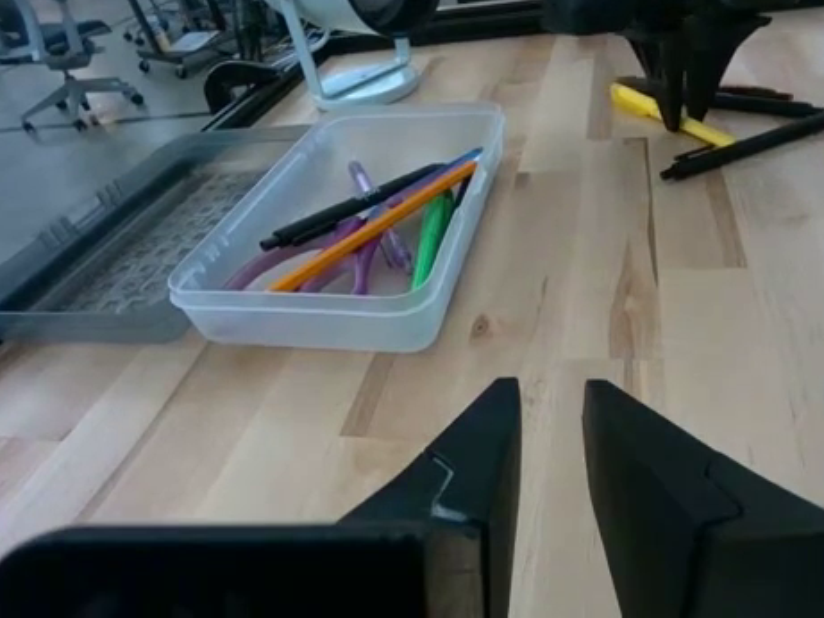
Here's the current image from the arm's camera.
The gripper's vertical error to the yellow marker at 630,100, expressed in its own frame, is 1.9 in up.
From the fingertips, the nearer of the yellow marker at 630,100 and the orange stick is the orange stick.
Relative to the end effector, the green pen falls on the left.
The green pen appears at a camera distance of 13.2 in.
